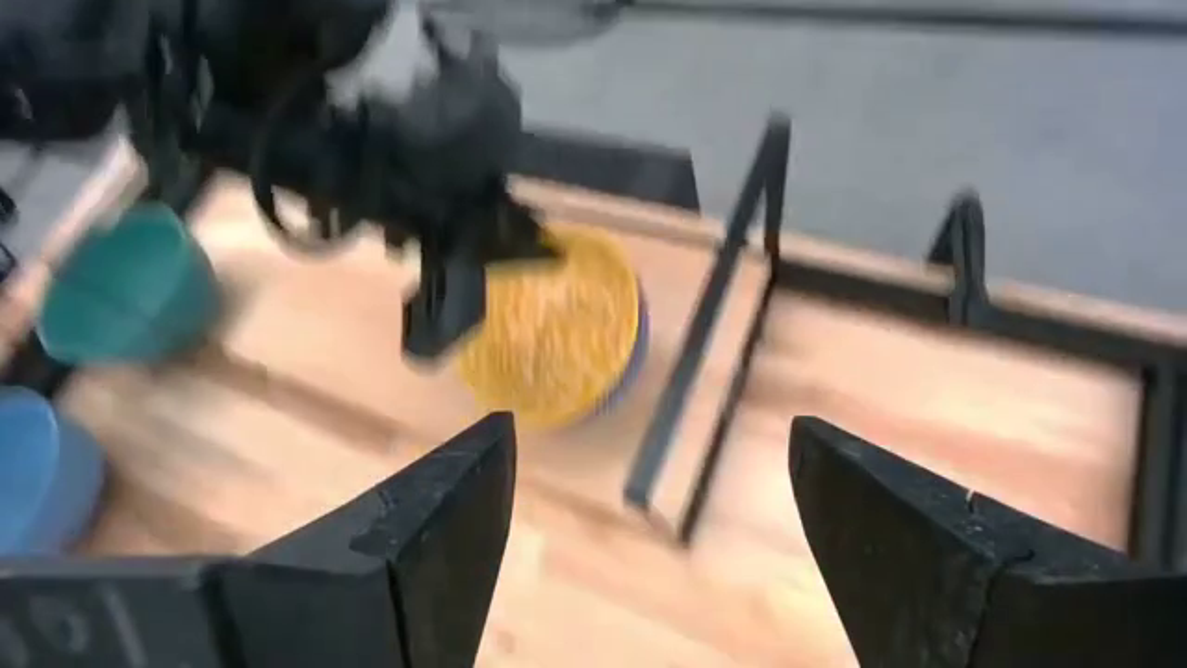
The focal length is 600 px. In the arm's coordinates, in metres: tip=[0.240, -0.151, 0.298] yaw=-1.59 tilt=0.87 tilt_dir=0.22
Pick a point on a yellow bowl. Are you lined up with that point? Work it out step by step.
Yellow bowl: at (546, 355)
Spot straight below the gripper: (744, 589)
Offset right in the image ≈ -0.100 m
Offset up in the image ≈ 0.125 m
Image right, in the arm's axes = (cos(yaw), sin(yaw)) = (cos(-1.59), sin(-1.59)) = (-0.019, -1.000)
Image up, in the arm's axes = (-sin(yaw), cos(yaw)) = (1.000, -0.019)
Move = offset right * image right + offset up * image up = -0.100 * (-0.019, -1.000) + 0.125 * (1.000, -0.019) = (0.127, 0.098) m
Target = tip + move = (0.240, -0.151) + (0.127, 0.098) = (0.367, -0.053) m
Distance to move = sqrt(0.127^2 + 0.098^2) = 0.160 m
Lined up (within 0.02 m)? 0.160 >= 0.02, so no
